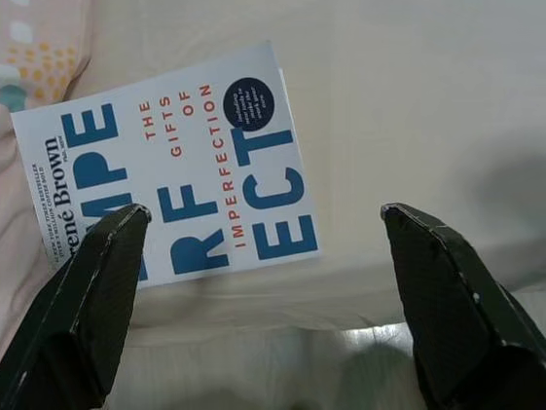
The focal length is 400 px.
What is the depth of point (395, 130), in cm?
29.0
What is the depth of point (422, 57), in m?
0.30
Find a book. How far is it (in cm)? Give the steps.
Pixel: (194, 142)
Edges: (37, 215), (297, 147)
Span in the image = sqrt((297 - 37)**2 + (215 - 147)**2) = 269 px
Physical span ~ 19.4 cm
Distance = focal length * physical span / span in the image = 400 * 19.4 / 269 = 28.8 cm
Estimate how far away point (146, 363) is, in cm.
63.4
